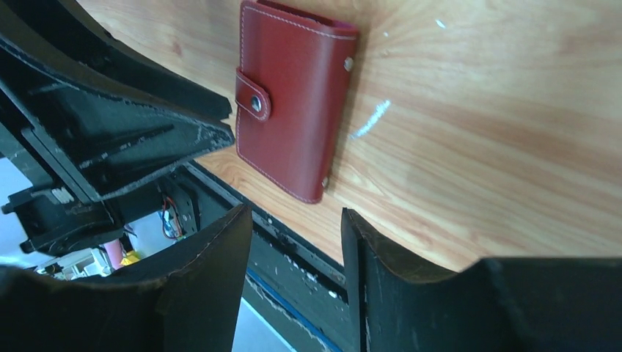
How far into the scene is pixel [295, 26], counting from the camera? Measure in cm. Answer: 15.5 cm.
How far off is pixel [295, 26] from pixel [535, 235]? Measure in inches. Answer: 5.6 in.
